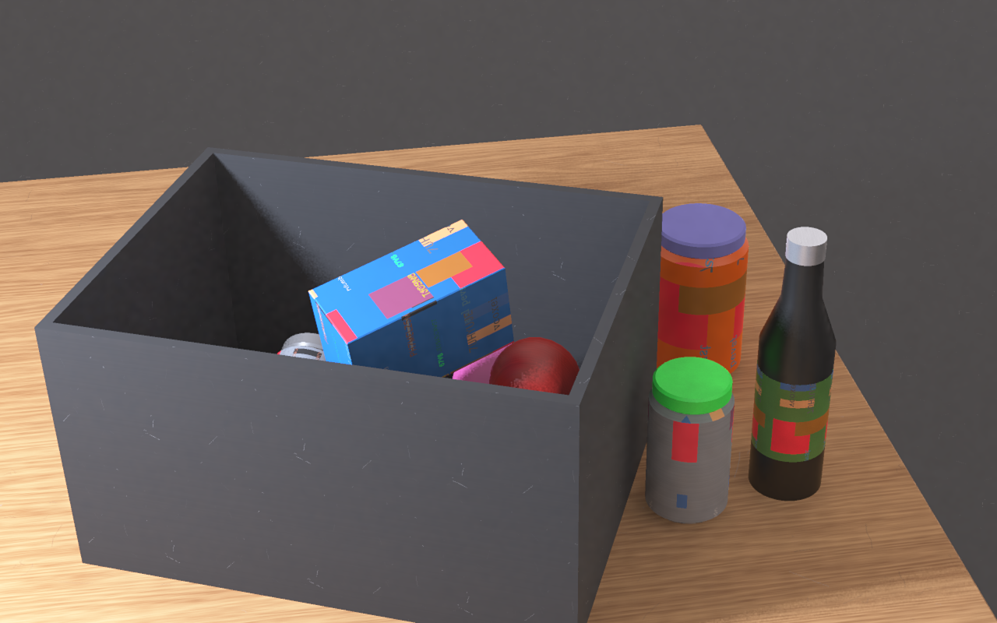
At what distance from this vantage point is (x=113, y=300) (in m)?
1.24

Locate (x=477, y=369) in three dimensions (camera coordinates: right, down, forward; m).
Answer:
(-0.017, 0.046, 1.285)

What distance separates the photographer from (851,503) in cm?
131.0

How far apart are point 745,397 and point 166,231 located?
52.8cm

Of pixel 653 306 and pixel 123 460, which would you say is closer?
pixel 123 460

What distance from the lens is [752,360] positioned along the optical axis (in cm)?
149.0

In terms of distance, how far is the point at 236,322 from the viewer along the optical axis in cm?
147.5

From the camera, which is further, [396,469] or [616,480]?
[616,480]

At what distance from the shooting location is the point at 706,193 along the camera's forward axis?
5.817 ft

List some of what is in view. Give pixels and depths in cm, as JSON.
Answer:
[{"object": "bottle", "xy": [794, 378], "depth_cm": 125.1}]

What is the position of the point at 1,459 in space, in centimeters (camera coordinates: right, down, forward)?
(-42.8, 12.7, 138.4)

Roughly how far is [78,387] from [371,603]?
26.9cm

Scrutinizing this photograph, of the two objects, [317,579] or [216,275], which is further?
[216,275]

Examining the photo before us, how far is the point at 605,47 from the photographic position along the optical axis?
4.07 metres

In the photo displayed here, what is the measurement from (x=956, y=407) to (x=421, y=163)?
1266mm

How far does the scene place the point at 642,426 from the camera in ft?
4.42

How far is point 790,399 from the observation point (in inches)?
49.67

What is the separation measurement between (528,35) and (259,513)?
3094 millimetres
